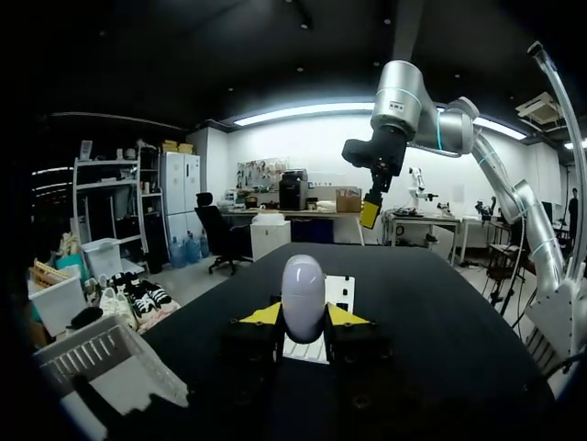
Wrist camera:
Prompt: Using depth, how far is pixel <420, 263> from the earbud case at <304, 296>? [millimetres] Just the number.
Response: 645

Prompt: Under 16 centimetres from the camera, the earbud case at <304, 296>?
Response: yes

